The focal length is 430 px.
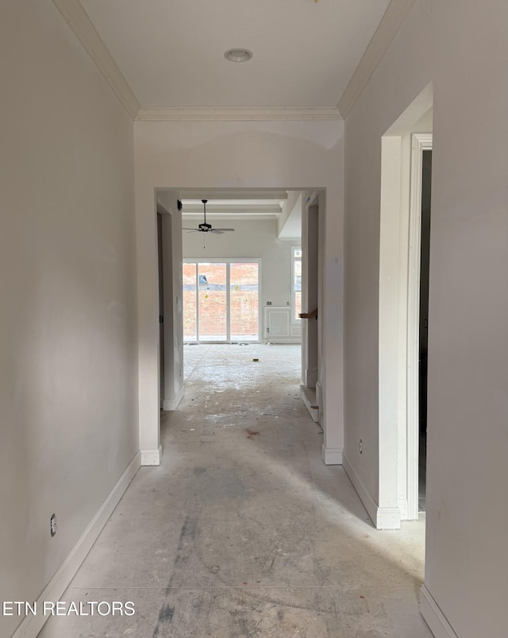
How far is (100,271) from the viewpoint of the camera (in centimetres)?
245

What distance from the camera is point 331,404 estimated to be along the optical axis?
3.37 meters

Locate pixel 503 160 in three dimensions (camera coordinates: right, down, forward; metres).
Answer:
(0.71, -0.45, 1.22)

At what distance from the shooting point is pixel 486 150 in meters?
1.30

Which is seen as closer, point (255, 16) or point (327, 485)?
point (255, 16)

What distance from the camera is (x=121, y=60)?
2521 millimetres

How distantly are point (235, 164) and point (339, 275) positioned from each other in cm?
116

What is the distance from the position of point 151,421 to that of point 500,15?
10.2 ft

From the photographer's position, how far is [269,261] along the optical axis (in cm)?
1054

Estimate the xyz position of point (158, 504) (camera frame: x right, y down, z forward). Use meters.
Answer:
(-0.62, 1.20, 2.77)

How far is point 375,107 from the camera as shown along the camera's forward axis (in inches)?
97.4

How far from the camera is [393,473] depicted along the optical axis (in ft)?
8.02

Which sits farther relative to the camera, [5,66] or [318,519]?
[318,519]

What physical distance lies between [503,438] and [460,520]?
0.43 m

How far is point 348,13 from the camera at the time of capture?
2.08 meters

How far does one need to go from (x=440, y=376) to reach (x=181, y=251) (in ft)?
13.8

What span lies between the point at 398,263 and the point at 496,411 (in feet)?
4.27

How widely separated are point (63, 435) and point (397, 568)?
173 centimetres

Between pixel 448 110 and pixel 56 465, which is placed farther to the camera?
pixel 56 465

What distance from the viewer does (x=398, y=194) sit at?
7.80 feet

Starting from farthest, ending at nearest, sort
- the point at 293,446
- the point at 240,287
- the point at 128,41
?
1. the point at 240,287
2. the point at 293,446
3. the point at 128,41

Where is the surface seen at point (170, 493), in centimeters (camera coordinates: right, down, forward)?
(-57, 119, 291)

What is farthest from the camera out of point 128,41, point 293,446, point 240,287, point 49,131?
point 240,287
